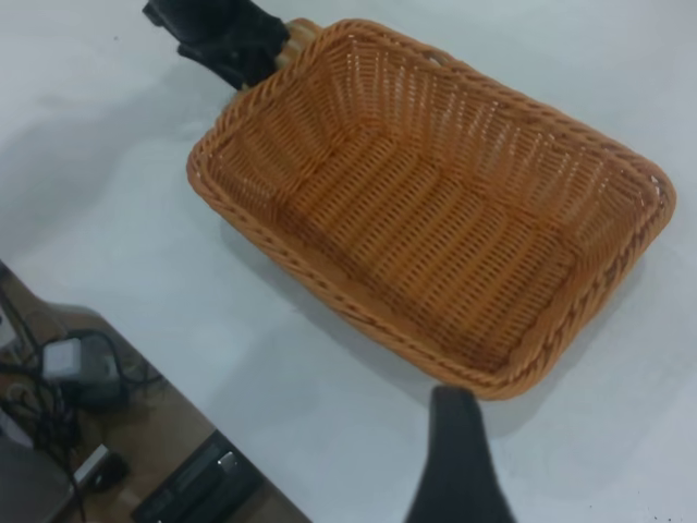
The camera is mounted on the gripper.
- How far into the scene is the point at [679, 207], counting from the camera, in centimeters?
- About 50.5 centimeters.
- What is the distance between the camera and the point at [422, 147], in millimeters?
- Its depth is about 543 millimeters.
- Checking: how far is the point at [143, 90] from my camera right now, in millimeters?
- The depth is 636 millimeters.
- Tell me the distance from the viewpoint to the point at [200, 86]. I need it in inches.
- It's about 24.7 inches away.
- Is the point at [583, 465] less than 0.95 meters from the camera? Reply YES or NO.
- YES
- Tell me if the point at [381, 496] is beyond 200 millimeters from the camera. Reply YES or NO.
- YES
